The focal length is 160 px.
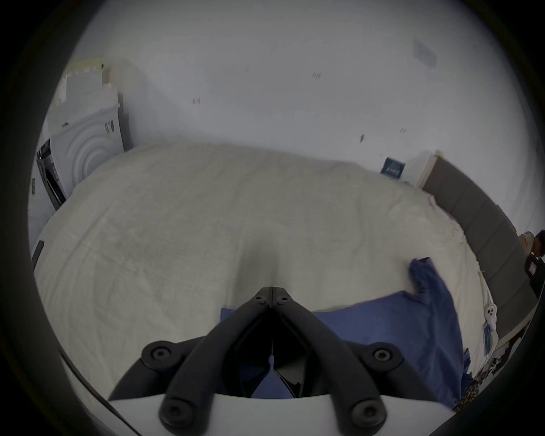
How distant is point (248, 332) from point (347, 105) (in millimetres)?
987

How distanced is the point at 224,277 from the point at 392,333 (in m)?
0.333

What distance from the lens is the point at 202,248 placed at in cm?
29.3

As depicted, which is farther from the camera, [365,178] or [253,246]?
[365,178]

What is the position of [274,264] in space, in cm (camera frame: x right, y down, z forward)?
(0.2, 8.6, 29.1)

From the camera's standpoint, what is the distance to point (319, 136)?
802 millimetres

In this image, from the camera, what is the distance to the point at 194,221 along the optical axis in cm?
34.2

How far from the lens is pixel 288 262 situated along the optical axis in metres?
0.299

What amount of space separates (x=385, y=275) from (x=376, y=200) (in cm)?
35.1

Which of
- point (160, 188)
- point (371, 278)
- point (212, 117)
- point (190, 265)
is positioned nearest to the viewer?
point (190, 265)

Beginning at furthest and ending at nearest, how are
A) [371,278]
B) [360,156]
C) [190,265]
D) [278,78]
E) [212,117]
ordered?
[360,156], [212,117], [278,78], [371,278], [190,265]

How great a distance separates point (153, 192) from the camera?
403 millimetres

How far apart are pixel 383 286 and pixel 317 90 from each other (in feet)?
2.902

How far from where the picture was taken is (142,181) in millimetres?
439

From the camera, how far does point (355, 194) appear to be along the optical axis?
1.793 feet

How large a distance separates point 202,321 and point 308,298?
0.575ft

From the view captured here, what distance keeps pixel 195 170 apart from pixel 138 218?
0.285 meters

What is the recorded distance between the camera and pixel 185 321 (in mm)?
189

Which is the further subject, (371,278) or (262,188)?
(262,188)

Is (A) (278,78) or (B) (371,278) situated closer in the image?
(B) (371,278)

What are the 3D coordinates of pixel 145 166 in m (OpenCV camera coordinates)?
(-0.548, -0.222, 0.524)

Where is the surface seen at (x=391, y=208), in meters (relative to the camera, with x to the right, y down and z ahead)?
(0.459, -0.040, 0.518)

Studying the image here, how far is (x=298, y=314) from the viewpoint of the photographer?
0.074 metres
